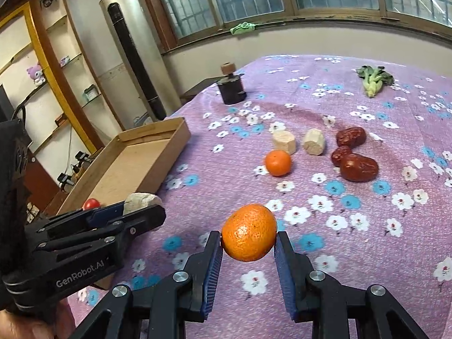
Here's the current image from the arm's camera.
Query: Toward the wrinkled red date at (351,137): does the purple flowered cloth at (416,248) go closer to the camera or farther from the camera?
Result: Farther.
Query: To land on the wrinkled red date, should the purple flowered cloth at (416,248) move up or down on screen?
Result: Up.
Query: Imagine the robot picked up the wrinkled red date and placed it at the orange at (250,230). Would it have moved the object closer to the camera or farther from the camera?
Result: Closer.
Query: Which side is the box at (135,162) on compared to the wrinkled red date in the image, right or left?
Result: Left.
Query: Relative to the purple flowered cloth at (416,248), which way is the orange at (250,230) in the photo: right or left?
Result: Left.
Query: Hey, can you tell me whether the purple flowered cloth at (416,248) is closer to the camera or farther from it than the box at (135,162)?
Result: Closer.
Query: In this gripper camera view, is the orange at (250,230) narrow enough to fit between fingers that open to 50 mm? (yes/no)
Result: Yes.
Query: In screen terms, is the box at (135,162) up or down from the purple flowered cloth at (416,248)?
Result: Up.
